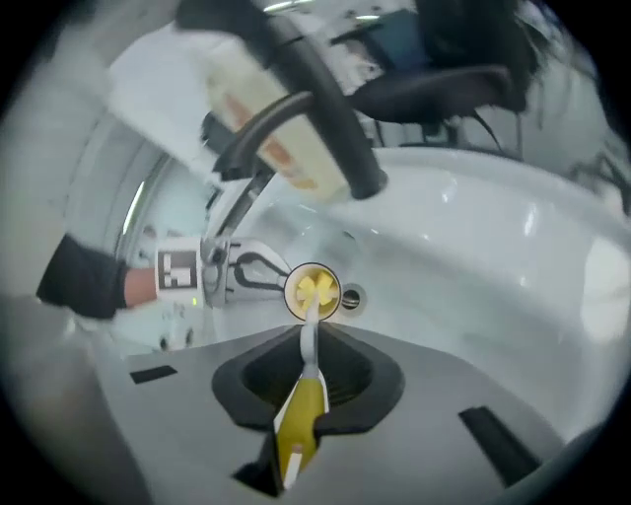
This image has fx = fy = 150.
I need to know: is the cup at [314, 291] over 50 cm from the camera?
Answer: no
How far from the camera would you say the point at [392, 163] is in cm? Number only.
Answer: 14.9
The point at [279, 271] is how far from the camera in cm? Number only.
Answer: 22.7
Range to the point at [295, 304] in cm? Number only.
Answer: 19.8
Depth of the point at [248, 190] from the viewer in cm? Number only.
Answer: 89.2
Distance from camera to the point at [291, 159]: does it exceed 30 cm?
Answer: no
